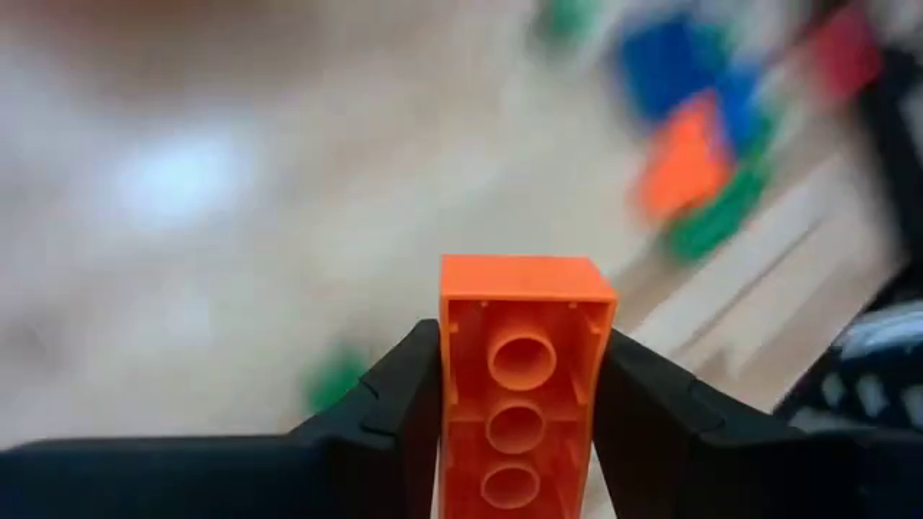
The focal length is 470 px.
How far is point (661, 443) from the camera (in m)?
0.07
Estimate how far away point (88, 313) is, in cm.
20.6
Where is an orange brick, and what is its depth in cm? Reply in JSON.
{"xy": [527, 389], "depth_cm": 9.1}
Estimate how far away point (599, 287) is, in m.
0.09
